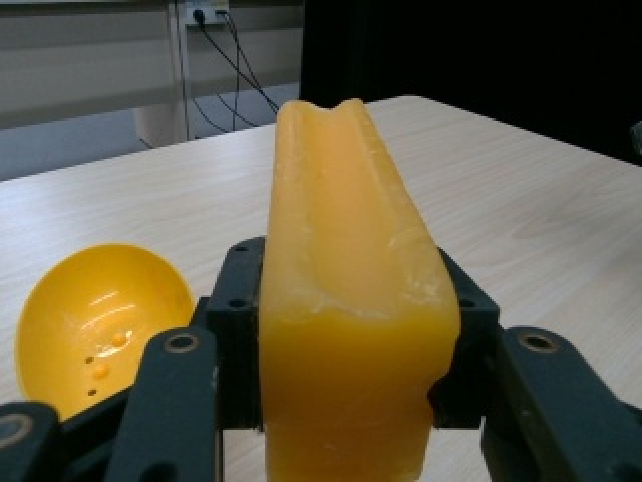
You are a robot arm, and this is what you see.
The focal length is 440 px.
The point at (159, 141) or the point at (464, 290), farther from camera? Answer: the point at (159, 141)
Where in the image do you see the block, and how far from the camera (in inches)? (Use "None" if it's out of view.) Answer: (338, 223), 3.4 in
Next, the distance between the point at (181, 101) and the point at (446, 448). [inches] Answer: about 67.0 in
